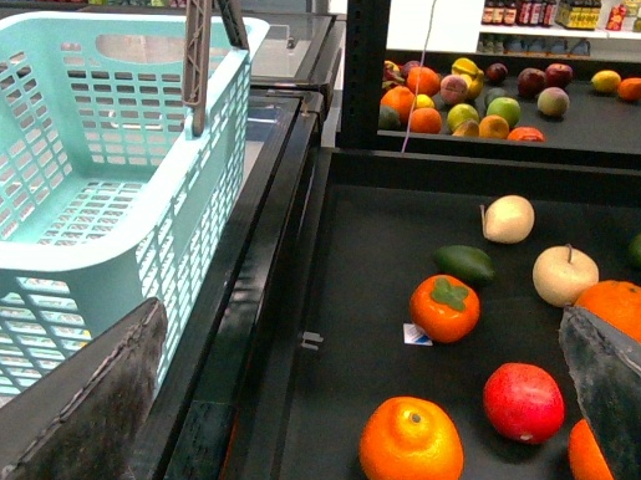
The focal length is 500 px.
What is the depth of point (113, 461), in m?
0.08
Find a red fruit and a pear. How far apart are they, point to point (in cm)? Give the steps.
Red fruit: pixel (523, 401), depth ≈ 49.9 cm
Pear: pixel (509, 218), depth ≈ 79.6 cm
Offset in the image plane ≈ 20.8 cm
Depth offset = 79.6 - 49.9 = 29.7 cm
Distance = √(offset in the image plane² + depth offset²) = √(20.8² + 29.7²) = 36.3 cm
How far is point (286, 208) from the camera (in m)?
0.63
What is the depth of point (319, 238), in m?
0.78
